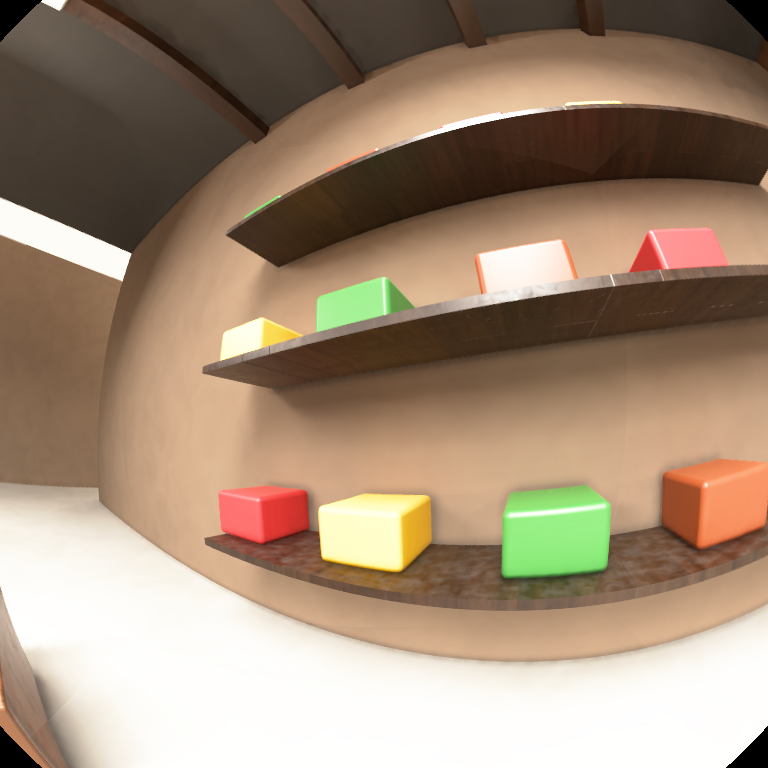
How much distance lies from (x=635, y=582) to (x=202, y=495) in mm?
2096

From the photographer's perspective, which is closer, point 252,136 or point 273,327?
point 273,327

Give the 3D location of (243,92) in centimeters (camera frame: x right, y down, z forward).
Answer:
(-132.3, -274.4, 177.2)

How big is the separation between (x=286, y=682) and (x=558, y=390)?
1.43 m

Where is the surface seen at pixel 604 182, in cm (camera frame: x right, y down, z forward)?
(95.0, -86.8, 89.4)

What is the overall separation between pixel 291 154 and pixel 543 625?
3.15m

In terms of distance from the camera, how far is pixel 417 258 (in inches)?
48.30

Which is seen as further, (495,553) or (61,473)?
(61,473)

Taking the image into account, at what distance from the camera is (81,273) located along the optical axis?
146.62 inches

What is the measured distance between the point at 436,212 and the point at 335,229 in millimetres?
480

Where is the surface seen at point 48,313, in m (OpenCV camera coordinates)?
(-6.099, -1.282, 3.125)

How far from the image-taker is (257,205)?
1.90 m

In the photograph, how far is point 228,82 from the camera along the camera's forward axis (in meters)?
1.61

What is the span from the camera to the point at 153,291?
259.7 cm

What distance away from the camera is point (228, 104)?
1728mm

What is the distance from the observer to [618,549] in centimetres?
62.0

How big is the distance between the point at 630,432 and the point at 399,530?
31.40 inches

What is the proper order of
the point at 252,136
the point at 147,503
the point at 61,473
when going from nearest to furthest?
the point at 147,503 < the point at 252,136 < the point at 61,473

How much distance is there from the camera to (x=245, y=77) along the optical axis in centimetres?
161.0

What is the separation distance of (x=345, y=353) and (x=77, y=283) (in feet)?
21.87

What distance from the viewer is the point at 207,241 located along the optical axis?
85.00 inches

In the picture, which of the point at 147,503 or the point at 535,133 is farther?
the point at 147,503

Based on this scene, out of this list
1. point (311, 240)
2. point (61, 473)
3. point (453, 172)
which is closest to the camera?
point (453, 172)
